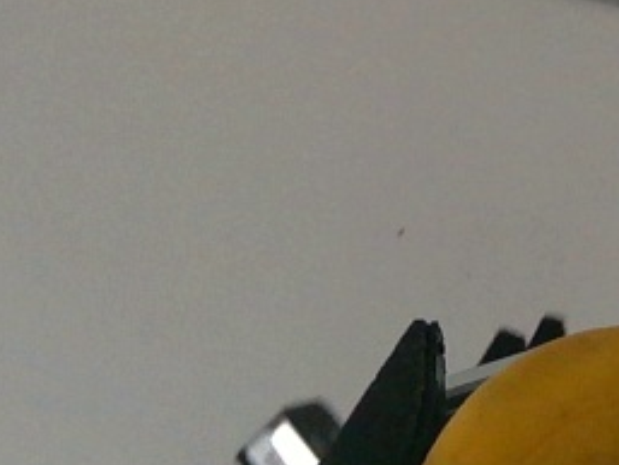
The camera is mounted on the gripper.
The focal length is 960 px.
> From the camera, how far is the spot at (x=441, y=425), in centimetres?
9.1 cm
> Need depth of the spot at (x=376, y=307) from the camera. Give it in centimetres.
80.2 cm
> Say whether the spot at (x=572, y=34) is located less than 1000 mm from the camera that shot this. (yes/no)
Yes
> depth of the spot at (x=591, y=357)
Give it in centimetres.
7.6 cm
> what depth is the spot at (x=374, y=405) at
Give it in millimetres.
85 mm
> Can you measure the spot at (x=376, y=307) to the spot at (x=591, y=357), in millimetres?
729 mm
